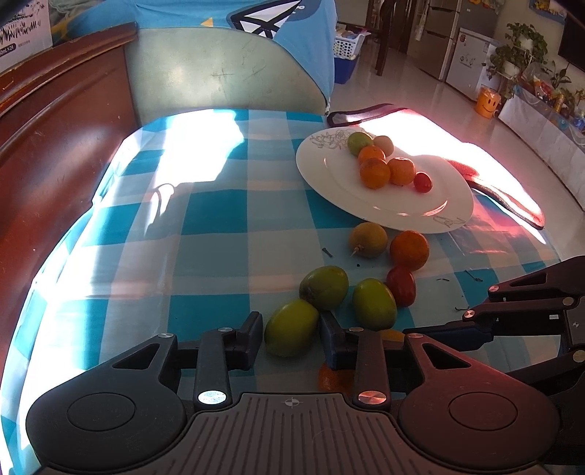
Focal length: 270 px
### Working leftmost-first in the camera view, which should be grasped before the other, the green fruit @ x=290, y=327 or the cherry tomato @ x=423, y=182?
the green fruit

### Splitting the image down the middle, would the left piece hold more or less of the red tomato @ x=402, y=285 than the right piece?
less

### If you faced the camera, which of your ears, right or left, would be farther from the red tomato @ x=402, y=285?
right

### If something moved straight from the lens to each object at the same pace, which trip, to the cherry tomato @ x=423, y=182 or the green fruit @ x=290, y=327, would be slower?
the cherry tomato

